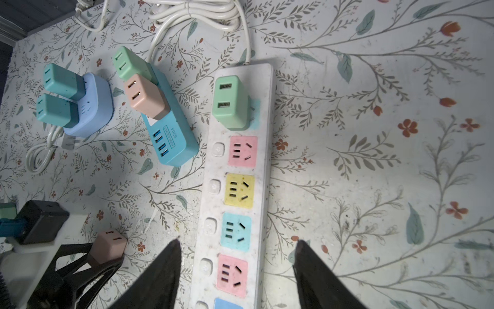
Straight-line range from the fingertips to the green plug at (230,99): 5 inches.
